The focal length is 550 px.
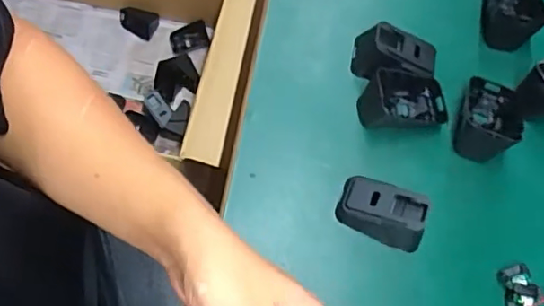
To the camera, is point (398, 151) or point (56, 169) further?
point (398, 151)

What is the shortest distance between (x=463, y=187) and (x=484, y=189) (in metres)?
0.016

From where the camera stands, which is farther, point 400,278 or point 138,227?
point 400,278

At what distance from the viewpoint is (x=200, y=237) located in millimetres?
350

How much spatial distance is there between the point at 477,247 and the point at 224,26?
434mm

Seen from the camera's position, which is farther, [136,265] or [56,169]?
[136,265]

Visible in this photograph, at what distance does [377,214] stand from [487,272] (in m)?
0.100

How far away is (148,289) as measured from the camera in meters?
0.576

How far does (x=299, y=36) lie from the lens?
0.519m

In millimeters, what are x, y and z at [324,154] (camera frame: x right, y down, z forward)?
(43, 1, 474)

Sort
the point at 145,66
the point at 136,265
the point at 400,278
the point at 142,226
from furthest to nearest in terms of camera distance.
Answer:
the point at 145,66, the point at 136,265, the point at 400,278, the point at 142,226

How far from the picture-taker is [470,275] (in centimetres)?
45.0

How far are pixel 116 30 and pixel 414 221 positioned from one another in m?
0.733

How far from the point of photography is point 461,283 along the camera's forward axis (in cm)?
44.8

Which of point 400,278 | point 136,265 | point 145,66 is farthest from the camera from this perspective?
point 145,66

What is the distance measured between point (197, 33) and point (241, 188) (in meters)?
0.581

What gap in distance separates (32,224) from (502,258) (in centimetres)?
35.7

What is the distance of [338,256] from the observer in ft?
1.464

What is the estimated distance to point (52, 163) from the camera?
1.264 feet

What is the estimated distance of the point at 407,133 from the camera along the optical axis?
1.614ft

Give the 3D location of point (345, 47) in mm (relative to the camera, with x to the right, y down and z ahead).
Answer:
(66, -97, 513)

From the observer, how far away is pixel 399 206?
1.424 ft

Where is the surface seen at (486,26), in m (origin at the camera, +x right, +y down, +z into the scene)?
(0.192, -0.115, 0.521)
